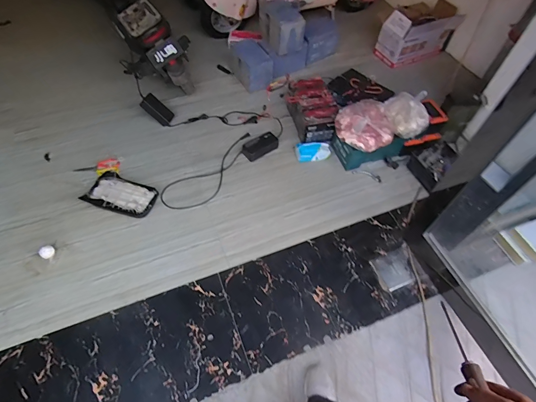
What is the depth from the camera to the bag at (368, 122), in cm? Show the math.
Edges: (338, 137), (387, 117)
True size across the view ~ 25.2 cm
Size in pixels = sqrt((387 - 338)**2 + (137 - 117)**2) = 53 px
Focal length ~ 330 px
Depth = focal length * true size / size in pixels = 330 * 25.2 / 53 = 156.9 cm
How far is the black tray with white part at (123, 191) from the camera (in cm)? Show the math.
Edges: (93, 184), (151, 208)
True size across the view ~ 28.0 cm
Size in pixels = sqrt((151 - 93)**2 + (208 - 184)**2) = 63 px
Depth = focal length * true size / size in pixels = 330 * 28.0 / 63 = 146.7 cm
